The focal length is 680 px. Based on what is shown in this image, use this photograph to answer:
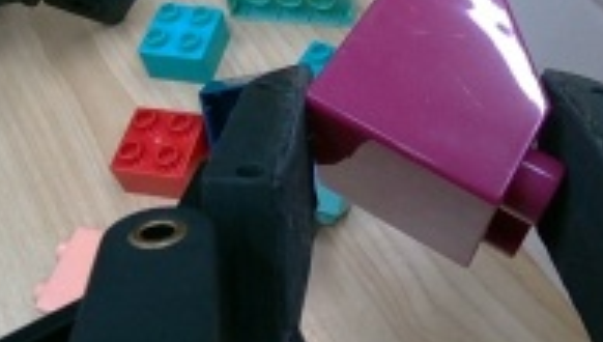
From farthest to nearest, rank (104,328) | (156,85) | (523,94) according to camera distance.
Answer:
(156,85), (523,94), (104,328)

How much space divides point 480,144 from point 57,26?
0.316 metres

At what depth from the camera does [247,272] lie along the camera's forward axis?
78 millimetres

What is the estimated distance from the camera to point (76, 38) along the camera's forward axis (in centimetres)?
35.1

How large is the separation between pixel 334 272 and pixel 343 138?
17.4 cm

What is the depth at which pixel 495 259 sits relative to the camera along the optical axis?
255 mm

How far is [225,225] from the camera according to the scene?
76 millimetres

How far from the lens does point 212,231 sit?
7.3 cm

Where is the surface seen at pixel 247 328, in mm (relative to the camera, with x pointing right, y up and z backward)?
(-6, -18, -82)

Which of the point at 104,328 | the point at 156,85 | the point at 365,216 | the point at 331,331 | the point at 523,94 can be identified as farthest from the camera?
the point at 156,85

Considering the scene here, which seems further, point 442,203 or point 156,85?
point 156,85

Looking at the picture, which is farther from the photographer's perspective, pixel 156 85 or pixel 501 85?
pixel 156 85

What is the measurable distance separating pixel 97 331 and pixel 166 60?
265 mm

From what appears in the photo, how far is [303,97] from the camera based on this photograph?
95 millimetres

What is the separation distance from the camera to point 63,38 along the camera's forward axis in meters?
0.352

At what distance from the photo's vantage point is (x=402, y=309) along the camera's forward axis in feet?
0.826

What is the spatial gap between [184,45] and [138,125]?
46 mm

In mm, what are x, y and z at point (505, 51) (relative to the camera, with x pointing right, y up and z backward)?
(30, 17, -95)

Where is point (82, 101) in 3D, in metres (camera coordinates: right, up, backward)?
(-0.102, 0.034, -0.328)

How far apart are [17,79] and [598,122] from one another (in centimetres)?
31.5

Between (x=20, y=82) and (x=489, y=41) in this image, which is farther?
(x=20, y=82)

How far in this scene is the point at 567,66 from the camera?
0.151 metres

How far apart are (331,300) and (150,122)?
0.339 feet
